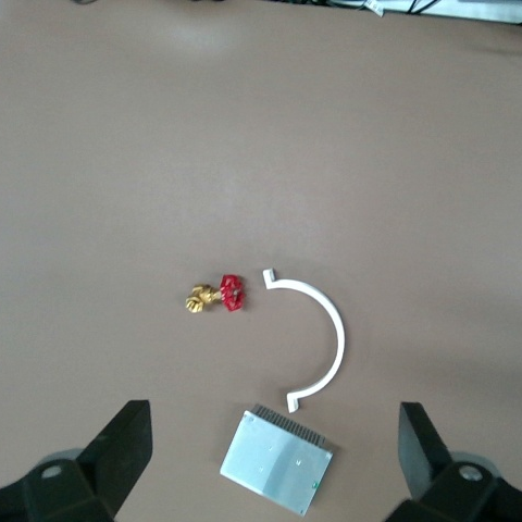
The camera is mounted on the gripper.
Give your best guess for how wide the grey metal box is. 131 millimeters, roughly.
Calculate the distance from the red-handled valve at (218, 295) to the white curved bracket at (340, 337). About 178 millimeters, straight-line.
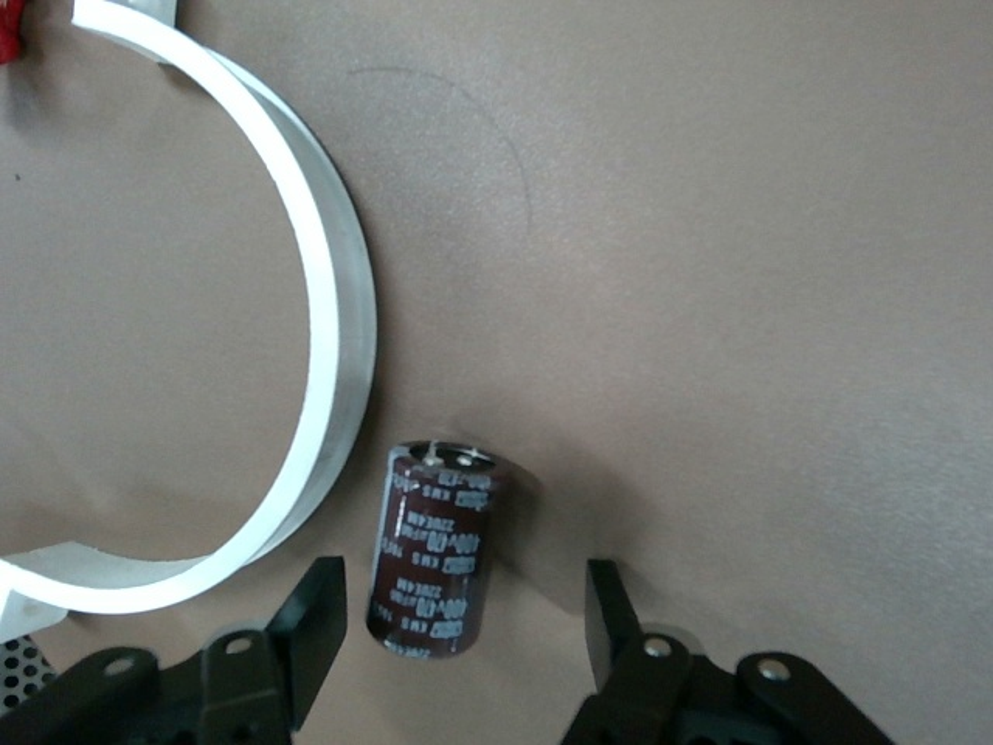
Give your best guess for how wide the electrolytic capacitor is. 26 millimeters, roughly.
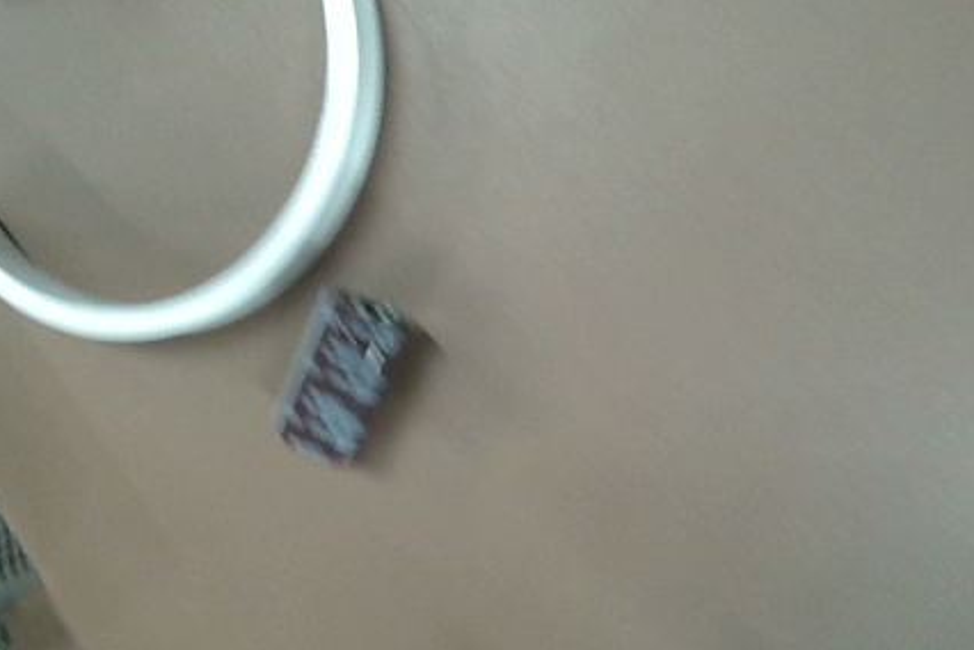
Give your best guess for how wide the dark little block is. 29 millimeters, roughly.
